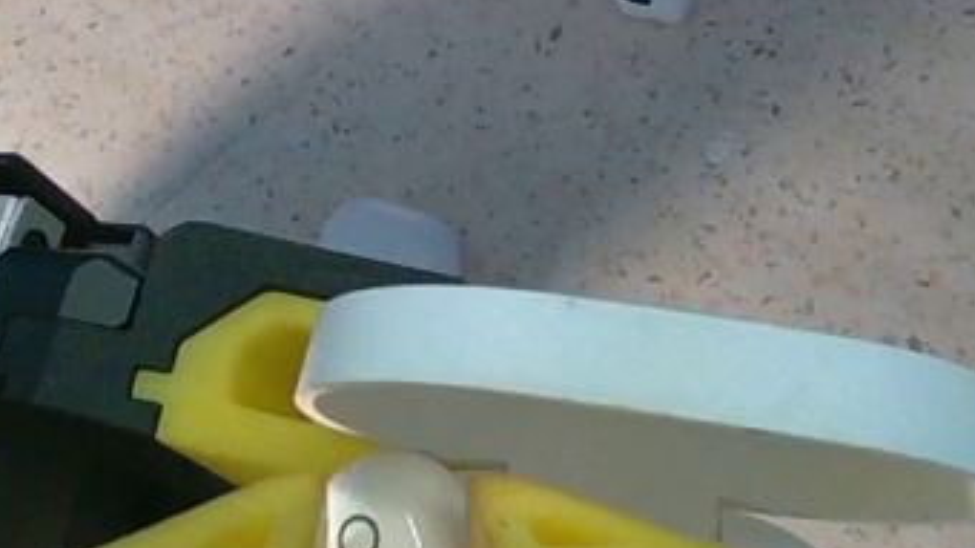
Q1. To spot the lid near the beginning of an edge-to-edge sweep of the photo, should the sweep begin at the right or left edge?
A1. right

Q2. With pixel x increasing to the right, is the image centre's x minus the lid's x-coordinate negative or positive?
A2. negative

